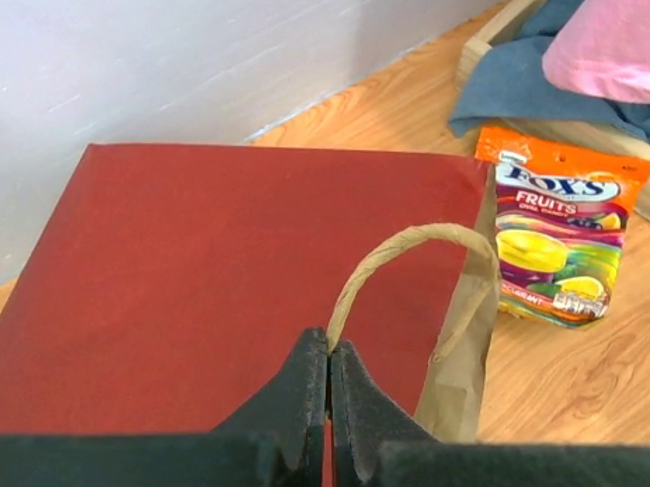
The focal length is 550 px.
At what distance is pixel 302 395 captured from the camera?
9.7 centimetres

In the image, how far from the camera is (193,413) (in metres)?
0.25

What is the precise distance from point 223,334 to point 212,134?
0.25 metres

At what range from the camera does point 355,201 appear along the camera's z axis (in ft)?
0.97

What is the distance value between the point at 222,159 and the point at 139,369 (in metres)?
0.14

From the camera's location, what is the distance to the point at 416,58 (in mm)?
544

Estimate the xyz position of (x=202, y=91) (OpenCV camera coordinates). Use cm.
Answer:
(-9.3, -11.5, 42.7)

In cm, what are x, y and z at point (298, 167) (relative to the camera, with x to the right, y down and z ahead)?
(-1.5, -4.3, 32.2)

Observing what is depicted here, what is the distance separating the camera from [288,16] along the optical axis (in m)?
0.42

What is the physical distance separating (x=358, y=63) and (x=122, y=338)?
34.6 cm

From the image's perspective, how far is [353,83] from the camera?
533mm

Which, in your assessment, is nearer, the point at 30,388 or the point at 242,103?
the point at 30,388

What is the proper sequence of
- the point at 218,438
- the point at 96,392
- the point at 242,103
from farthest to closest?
the point at 242,103, the point at 96,392, the point at 218,438

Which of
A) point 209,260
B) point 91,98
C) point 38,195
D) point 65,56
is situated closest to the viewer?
point 209,260

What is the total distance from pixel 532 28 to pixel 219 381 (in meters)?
0.41

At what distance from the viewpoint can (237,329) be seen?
0.27m

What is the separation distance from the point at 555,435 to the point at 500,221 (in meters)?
0.16

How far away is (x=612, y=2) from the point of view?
0.29 m

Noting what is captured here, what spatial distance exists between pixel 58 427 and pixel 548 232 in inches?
13.54

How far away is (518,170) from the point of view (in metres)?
0.46

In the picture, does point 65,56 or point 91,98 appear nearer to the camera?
point 65,56

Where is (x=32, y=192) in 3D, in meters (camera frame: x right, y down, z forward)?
(-0.212, -0.036, 0.400)

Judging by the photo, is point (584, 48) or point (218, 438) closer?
point (218, 438)
